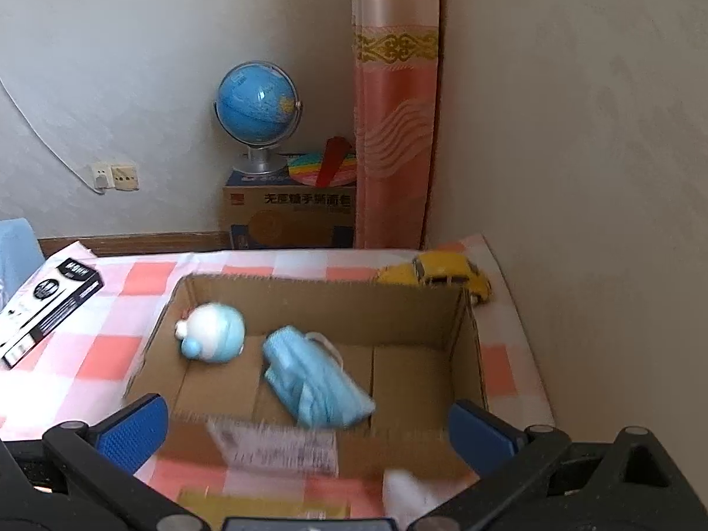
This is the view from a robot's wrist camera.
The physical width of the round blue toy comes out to 55 millimeters.
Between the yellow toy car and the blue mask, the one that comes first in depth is the blue mask.
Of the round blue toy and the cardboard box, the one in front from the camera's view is the cardboard box.
